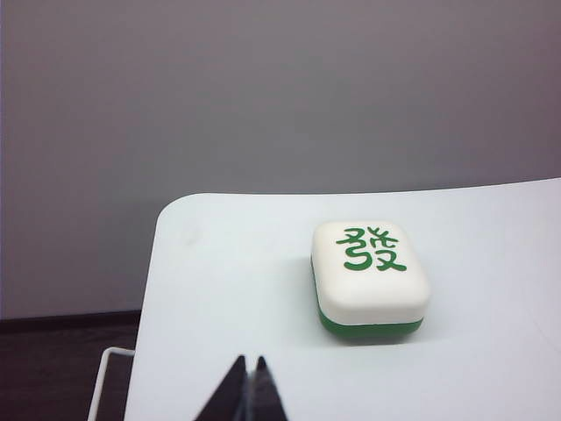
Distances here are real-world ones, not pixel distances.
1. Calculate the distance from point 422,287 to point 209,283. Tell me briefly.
19.0 centimeters
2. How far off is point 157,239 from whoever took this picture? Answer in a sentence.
That's 42.2 centimeters.
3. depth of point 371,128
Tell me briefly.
84.1 centimeters or so.
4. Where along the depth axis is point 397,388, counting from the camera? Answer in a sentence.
Point 397,388 sits about 30.0 centimeters away.
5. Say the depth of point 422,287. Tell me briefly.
About 30.5 centimeters from the camera.
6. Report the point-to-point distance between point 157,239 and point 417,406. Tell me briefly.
About 28.9 centimeters, straight-line.
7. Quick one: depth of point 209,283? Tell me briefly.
Roughly 37.3 centimeters from the viewpoint.
